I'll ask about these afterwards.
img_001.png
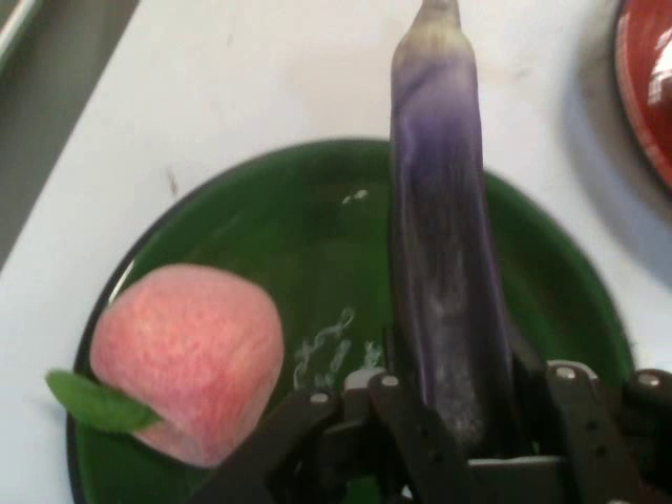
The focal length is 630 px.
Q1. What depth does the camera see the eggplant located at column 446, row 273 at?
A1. 17.3 cm.

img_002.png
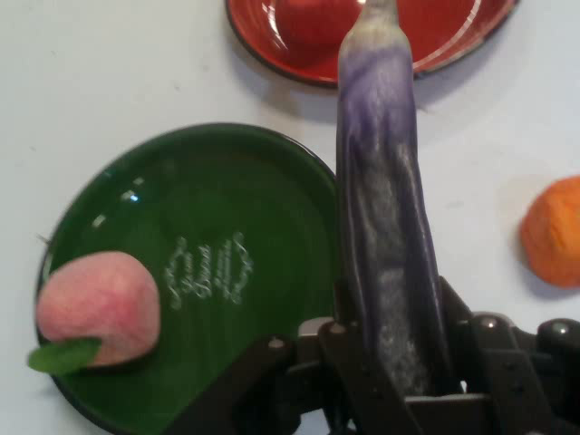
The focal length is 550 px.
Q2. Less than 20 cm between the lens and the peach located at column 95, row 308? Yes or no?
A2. No.

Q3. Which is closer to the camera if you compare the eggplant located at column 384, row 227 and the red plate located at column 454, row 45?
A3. That's the eggplant.

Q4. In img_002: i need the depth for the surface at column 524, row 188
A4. Estimated at 37.8 cm.

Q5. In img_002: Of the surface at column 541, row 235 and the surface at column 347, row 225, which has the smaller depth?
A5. Looks like the surface at column 347, row 225.

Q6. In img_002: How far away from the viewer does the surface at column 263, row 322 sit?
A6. I'd say 36.9 cm.

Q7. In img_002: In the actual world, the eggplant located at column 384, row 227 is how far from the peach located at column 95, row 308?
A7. Roughly 21.6 cm.

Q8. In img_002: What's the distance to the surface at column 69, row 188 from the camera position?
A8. The surface at column 69, row 188 sits about 45.1 cm away.

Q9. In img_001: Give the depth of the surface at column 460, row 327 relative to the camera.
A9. Somewhere near 16.6 cm.

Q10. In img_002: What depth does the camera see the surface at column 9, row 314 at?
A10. Somewhere near 41.1 cm.

